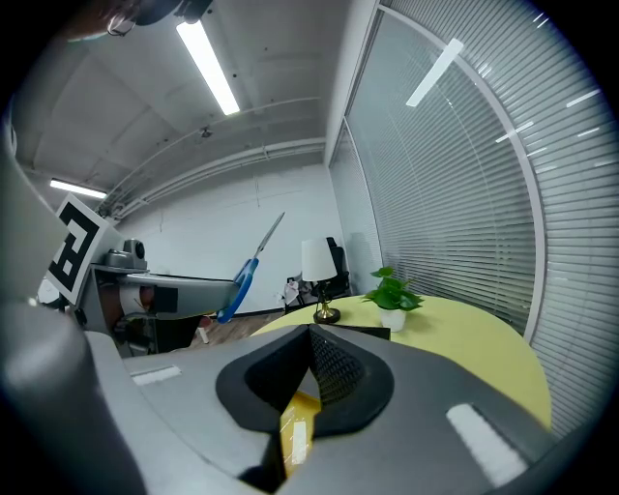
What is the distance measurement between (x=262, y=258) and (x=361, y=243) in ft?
5.53

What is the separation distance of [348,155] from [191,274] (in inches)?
130.79

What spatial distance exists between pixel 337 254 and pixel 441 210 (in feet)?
5.83

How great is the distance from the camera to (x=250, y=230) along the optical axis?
2494 millimetres

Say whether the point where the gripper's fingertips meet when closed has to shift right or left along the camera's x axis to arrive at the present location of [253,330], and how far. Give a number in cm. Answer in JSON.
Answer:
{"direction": "left", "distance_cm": 82.9}

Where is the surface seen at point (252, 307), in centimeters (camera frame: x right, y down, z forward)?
(-104.2, 108.8, 249.4)

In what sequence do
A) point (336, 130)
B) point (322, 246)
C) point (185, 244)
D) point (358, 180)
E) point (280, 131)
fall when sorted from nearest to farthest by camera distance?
point (322, 246), point (358, 180), point (336, 130), point (280, 131), point (185, 244)

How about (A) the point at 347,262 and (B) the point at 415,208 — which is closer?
(B) the point at 415,208

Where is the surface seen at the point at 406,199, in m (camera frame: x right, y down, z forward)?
(0.594, -0.303, 0.774)

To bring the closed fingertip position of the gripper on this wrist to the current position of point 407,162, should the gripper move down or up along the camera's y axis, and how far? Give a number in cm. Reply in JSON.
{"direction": "up", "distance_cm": 54.6}

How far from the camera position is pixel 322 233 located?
8.255 ft

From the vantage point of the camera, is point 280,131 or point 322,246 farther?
point 280,131

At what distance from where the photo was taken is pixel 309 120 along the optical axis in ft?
6.72

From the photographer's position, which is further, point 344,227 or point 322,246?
point 344,227

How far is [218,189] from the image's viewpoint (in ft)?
8.14

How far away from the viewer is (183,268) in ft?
7.95

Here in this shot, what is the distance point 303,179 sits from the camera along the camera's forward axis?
99.62 inches

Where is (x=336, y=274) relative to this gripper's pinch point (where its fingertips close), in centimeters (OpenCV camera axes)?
(12.1, 5.5, 51.0)

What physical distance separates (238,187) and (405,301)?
9.805ft

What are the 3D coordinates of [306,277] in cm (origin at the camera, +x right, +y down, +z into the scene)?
(-1.4, 12.3, 61.3)

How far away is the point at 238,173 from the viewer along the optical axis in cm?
250.2

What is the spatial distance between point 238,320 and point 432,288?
2837 millimetres

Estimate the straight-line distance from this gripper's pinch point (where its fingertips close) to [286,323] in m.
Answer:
0.65

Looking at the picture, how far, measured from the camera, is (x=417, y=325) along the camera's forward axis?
422 millimetres

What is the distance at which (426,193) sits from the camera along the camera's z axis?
61.2 centimetres

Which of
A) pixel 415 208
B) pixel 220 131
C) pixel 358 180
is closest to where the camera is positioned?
pixel 415 208

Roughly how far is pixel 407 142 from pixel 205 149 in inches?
124.86
